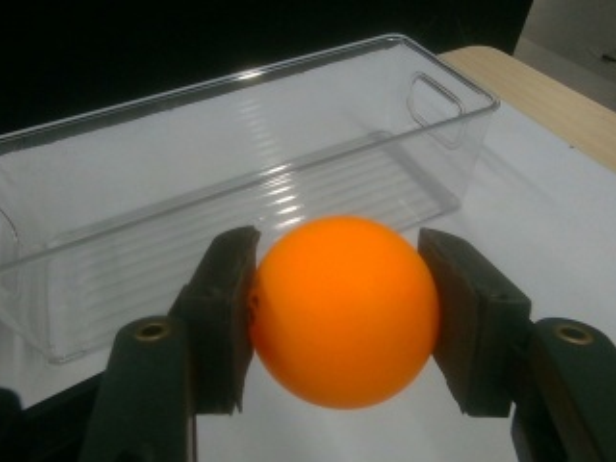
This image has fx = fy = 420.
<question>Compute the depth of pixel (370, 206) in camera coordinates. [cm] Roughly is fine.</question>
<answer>About 23 cm from the camera.</answer>
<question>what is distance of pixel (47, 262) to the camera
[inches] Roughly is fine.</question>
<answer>Pixel (47, 262) sits about 6 in away.</answer>
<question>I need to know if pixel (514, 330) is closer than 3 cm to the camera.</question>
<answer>no</answer>
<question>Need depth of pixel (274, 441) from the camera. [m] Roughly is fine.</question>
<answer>That's 0.18 m.</answer>
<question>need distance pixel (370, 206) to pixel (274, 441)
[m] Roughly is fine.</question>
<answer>Close to 0.13 m.</answer>
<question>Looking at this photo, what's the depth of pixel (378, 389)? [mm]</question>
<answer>76 mm.</answer>
